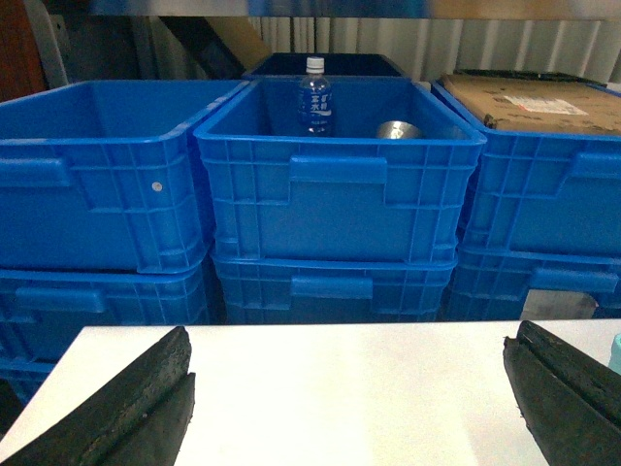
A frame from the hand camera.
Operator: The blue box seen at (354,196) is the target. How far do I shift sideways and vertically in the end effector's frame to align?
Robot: Right 0.032 m and down 0.111 m
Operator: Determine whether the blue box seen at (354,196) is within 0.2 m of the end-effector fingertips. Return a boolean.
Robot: False
